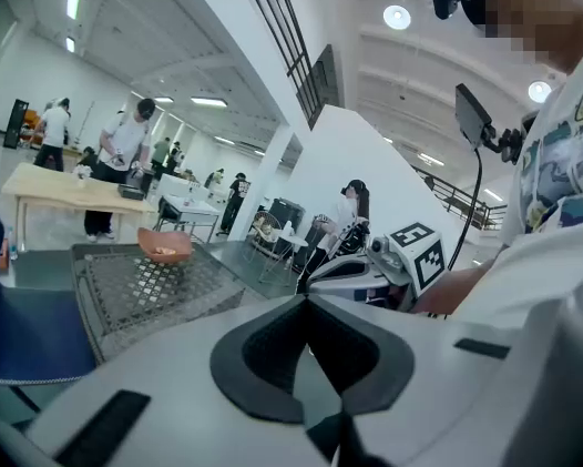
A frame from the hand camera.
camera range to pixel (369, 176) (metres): 2.92
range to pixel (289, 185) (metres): 3.45
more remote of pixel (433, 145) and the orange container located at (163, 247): pixel (433, 145)
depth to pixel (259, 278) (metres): 2.15
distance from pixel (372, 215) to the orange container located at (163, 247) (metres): 3.11
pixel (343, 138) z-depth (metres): 3.08
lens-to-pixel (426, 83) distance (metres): 2.52
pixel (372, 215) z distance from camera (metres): 2.92
